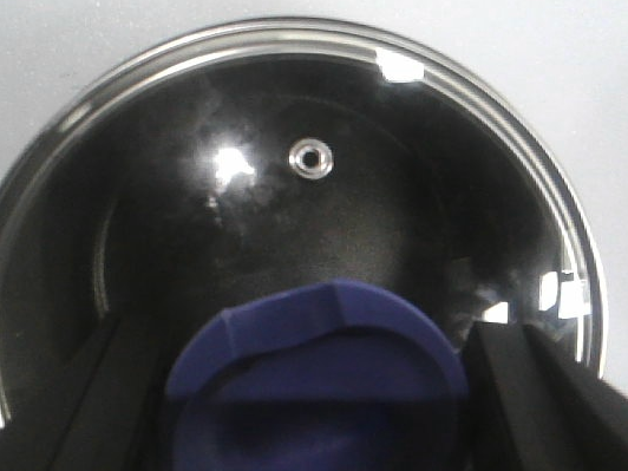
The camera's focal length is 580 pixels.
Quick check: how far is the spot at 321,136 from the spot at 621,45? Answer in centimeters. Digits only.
13.4
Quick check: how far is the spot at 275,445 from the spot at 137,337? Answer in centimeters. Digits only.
3.1
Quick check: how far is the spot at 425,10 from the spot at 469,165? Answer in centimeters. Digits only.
9.1
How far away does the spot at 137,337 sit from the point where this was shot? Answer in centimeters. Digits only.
10.1
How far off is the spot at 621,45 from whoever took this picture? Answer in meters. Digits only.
0.244
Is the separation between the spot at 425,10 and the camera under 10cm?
Nope.
